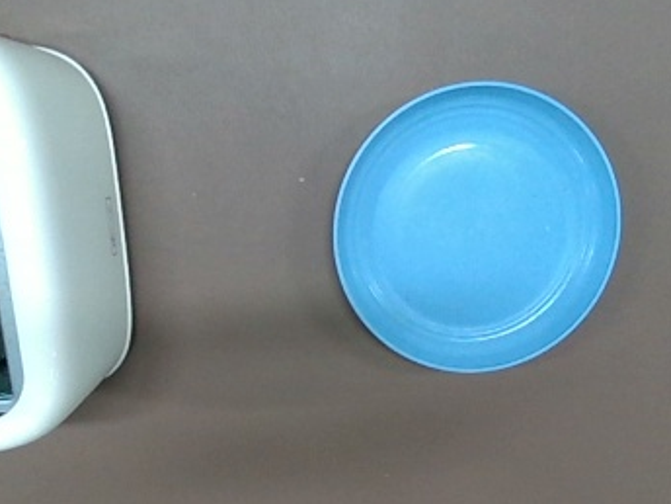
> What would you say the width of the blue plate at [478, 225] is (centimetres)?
19.9 centimetres wide.
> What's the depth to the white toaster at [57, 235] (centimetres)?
I'd say 39.5 centimetres.
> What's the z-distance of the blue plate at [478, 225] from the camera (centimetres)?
Roughly 53.5 centimetres.
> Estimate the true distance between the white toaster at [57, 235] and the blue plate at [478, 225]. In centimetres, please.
Best guess: 28.9 centimetres.
